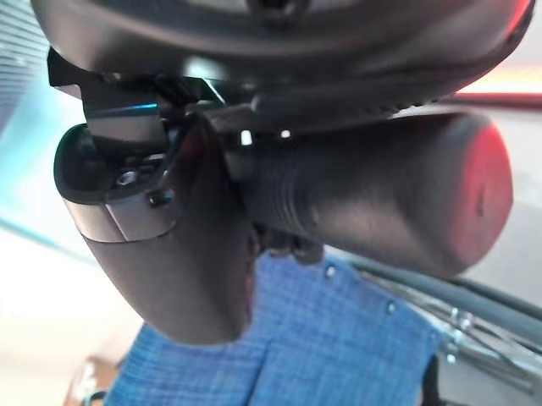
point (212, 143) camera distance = 3 in
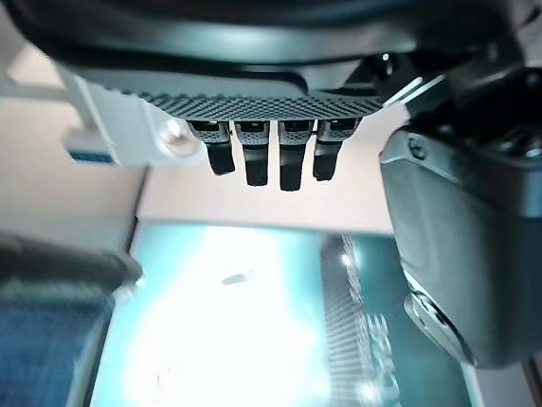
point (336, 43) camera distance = 2 in
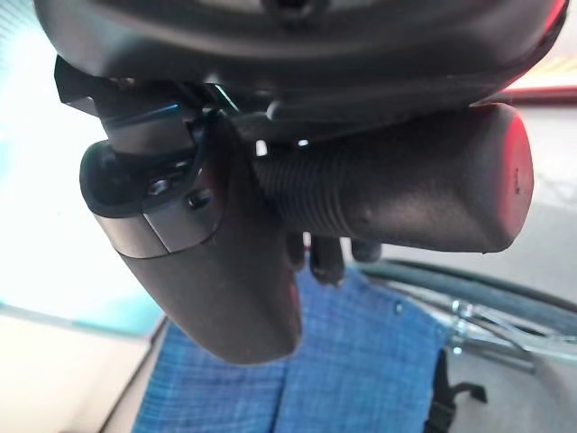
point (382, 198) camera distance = 3 in
